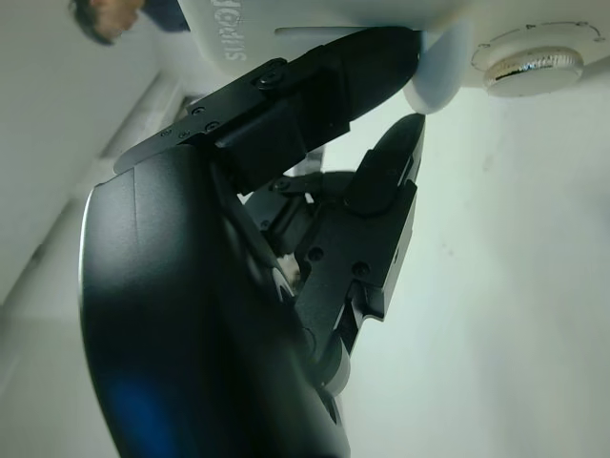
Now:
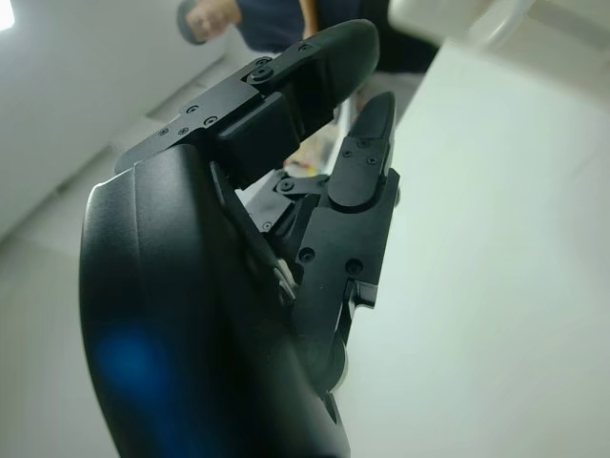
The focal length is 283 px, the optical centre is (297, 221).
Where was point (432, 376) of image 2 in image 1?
[393, 411]
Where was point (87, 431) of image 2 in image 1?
out of view
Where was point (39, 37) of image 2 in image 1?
out of view
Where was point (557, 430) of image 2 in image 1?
out of view
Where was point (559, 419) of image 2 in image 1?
out of view
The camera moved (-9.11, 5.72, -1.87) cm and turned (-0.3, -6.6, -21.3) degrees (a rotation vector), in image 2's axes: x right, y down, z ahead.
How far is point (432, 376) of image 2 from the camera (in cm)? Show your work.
In image 1: (393, 411)
Lens distortion: small
Without the rotation = (393, 411) rotated by (0.3, 6.6, 21.3) degrees = (350, 443)
Disparity in x = 350 - 432 = -82 px
Pixels from centre = 350 - 297 = 53 px
Depth = (focal length · move right - pixels from centre · move ahead) / disparity = (283 · (-9.11) - 53 · (-1.87)) / (-82) = (-2578.13 - (-99.11)) / (-82) = -2479.02 / (-82) = 30.2 cm
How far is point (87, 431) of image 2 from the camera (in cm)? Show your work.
In image 1: out of view, so can't triangulate
Depth by eye ≈ 155.5 cm
